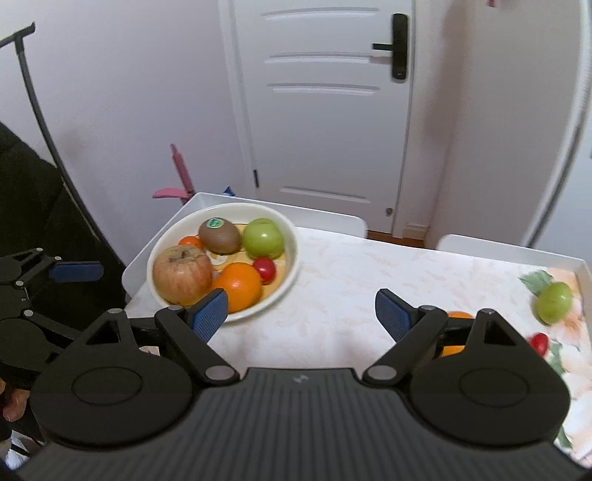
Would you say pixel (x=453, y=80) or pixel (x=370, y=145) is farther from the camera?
pixel (x=370, y=145)
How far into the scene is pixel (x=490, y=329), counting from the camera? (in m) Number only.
0.074
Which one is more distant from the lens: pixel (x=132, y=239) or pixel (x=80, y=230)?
pixel (x=132, y=239)
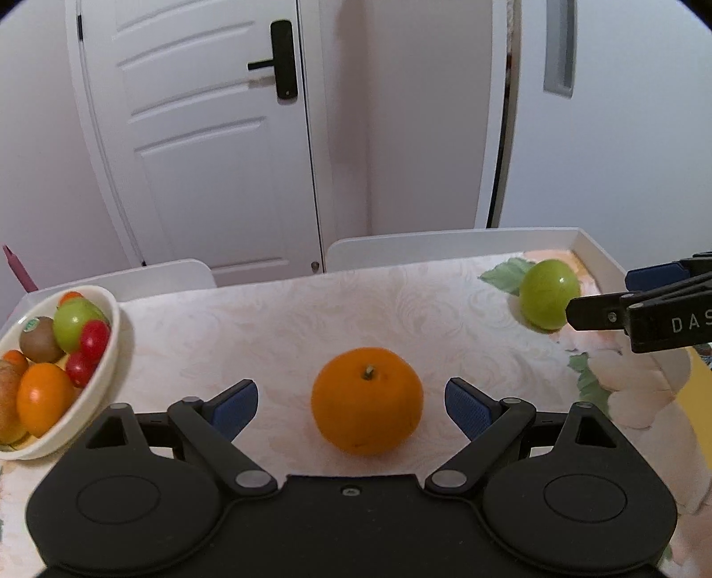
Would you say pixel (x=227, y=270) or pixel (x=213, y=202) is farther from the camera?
pixel (x=227, y=270)
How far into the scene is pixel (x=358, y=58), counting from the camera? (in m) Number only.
0.814
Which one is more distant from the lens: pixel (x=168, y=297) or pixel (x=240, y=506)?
pixel (x=168, y=297)
